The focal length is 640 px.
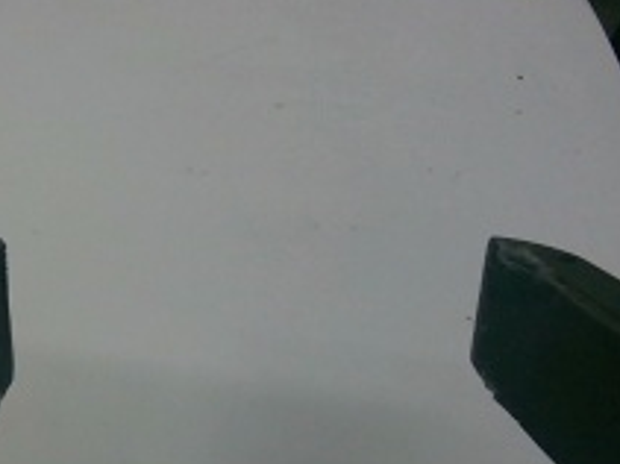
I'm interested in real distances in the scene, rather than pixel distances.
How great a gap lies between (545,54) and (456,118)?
65 mm

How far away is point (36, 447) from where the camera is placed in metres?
0.15

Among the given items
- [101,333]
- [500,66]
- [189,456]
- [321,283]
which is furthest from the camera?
[500,66]

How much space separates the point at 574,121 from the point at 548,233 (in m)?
0.06

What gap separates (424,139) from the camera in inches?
9.91

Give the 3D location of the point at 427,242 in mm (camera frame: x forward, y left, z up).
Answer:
(216, -36, -3)

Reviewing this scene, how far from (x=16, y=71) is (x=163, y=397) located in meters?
0.18

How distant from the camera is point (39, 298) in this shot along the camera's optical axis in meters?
0.19

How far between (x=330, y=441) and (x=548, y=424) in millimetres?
85

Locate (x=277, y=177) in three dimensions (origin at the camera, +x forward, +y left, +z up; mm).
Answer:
(231, 12, 19)

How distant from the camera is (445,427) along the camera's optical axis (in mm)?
172

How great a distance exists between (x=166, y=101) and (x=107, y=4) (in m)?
0.09

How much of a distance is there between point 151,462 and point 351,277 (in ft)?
0.27

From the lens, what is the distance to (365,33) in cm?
30.2

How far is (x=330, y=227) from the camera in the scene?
0.712 feet

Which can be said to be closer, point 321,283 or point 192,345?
point 192,345

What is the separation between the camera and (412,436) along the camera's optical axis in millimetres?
169

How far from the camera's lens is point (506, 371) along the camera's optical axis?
0.10 meters

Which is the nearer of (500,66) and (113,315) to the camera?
(113,315)

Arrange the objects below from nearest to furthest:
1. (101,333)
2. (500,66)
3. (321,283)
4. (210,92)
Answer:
(101,333)
(321,283)
(210,92)
(500,66)

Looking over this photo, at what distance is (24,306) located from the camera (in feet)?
0.60

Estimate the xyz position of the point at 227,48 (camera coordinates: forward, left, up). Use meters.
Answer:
(0.287, 0.037, 0.083)
